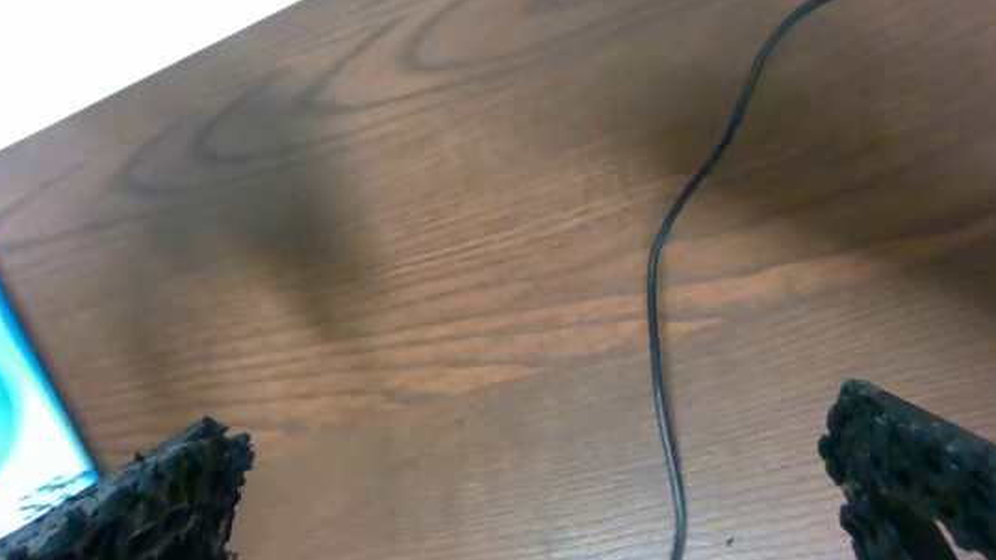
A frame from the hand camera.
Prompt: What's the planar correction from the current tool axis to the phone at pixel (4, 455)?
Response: left 17.9 cm and down 8.6 cm

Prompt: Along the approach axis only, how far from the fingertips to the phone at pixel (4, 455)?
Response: roughly 8.7 cm

